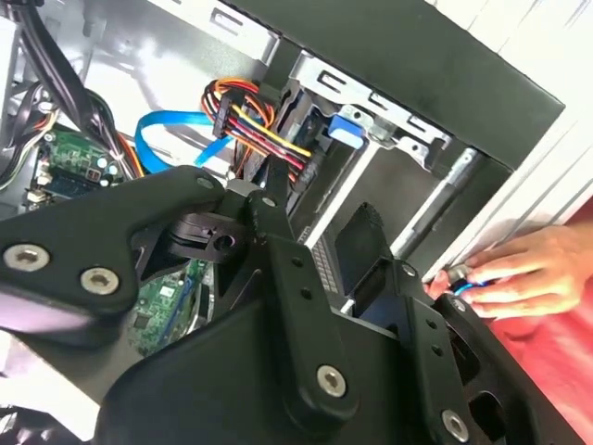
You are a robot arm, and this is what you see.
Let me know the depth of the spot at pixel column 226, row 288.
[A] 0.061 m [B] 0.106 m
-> B
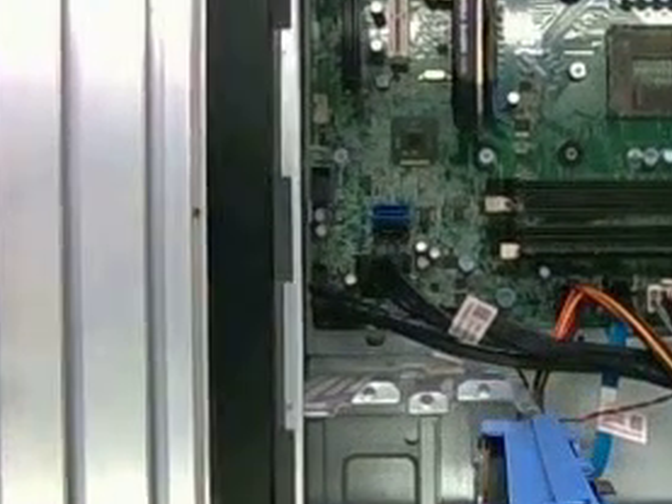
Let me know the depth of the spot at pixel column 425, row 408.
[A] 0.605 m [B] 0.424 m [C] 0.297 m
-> C
